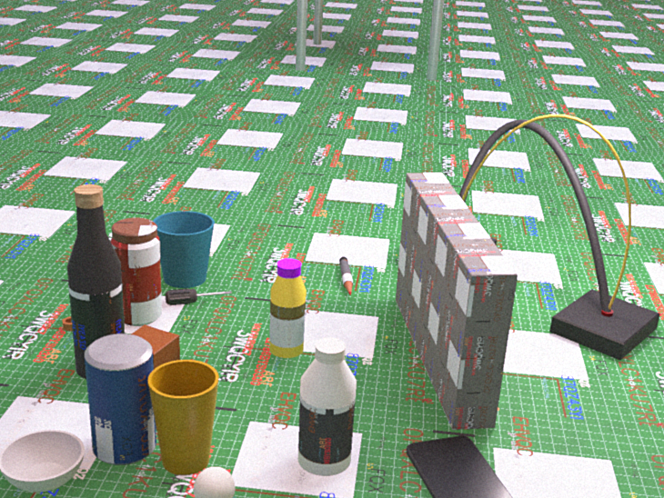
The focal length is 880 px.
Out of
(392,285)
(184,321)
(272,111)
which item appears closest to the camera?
(184,321)

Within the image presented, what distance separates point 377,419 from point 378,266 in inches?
15.85

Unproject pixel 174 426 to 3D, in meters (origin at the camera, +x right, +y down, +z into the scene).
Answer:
(-0.154, 0.174, 0.858)

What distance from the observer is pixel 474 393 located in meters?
0.964

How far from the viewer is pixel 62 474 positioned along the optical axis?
83.8 cm

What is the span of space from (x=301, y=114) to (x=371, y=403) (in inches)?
47.51

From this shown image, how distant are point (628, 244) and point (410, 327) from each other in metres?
0.307

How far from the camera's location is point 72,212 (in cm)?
150.0

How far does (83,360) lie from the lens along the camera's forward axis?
1030mm

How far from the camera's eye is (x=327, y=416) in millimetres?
869

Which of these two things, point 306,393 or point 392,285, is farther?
point 392,285

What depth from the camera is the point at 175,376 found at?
90.1cm

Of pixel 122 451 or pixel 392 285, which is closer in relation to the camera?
pixel 122 451

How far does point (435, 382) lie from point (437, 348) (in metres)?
0.044

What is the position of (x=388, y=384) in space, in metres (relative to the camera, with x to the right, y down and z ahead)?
(0.069, 0.164, 1.060)

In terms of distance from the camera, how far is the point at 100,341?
88.7 cm

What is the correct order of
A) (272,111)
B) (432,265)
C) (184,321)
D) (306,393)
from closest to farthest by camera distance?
(306,393)
(432,265)
(184,321)
(272,111)

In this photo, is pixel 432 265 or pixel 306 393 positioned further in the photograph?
pixel 432 265

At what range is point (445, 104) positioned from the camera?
2.269 m

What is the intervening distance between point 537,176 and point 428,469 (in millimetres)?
1006

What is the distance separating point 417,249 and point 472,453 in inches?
11.66

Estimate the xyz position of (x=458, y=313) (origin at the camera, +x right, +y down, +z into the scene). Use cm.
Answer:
(13.7, 6.9, 94.8)

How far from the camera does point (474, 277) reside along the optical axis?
2.961ft
